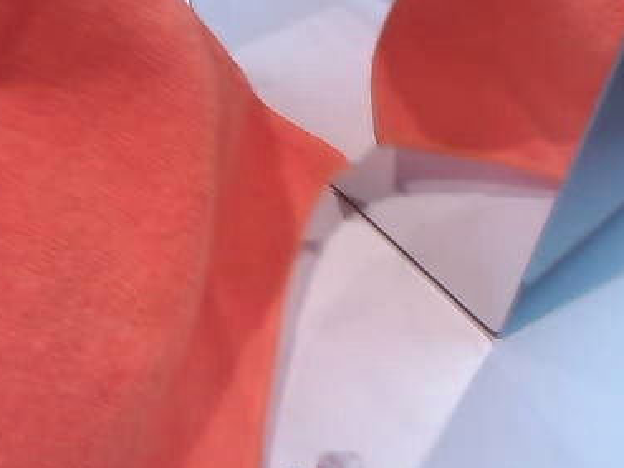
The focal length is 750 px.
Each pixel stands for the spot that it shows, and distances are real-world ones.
What's the distance between the spot at pixel 586,260 and the spot at pixel 120,331? ~18.3 cm
Tell which is farther away: the spot at pixel 401,354 or the spot at pixel 120,331. the spot at pixel 401,354
Tell me the distance from the viewpoint to the spot at pixel 578,396. ~27.2 cm
How far is the spot at pixel 297,326 from me, looking through this camera? ~29.4 cm
Depth estimate for the spot at pixel 586,260, please. ~30.1 cm
Not the pixel distance, the real one: how far is the spot at pixel 308,351 from the spot at pixel 401,354? ~3.5 cm
